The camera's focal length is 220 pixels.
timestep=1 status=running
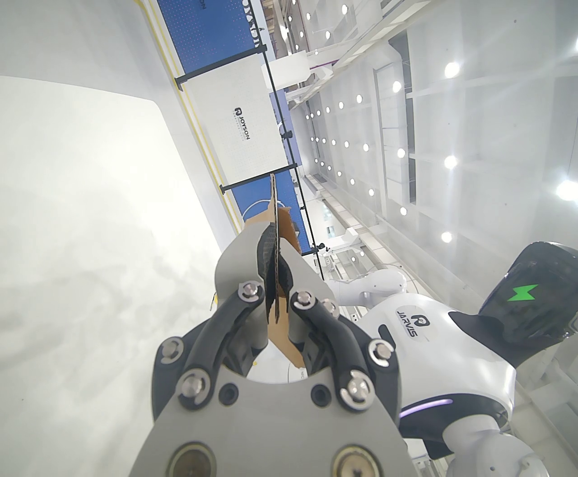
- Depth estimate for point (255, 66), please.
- about 2.52 m
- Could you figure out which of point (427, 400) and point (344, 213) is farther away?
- point (344, 213)
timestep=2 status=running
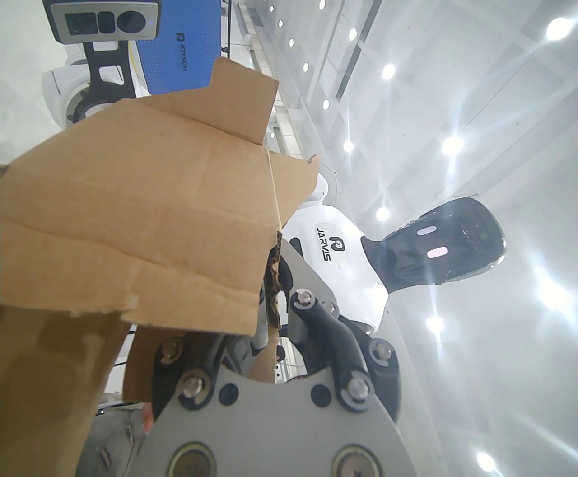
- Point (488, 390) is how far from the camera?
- about 2.74 m
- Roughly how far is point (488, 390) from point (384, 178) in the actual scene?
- about 3.87 m
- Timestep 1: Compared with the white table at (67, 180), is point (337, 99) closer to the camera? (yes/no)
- no
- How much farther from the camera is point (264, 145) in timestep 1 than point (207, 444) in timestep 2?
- 2.87 m
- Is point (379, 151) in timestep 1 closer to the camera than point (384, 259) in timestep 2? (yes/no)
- no
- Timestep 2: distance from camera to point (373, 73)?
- about 4.12 m
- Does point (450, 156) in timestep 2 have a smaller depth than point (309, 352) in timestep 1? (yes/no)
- no
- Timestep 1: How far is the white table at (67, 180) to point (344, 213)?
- about 7.74 m
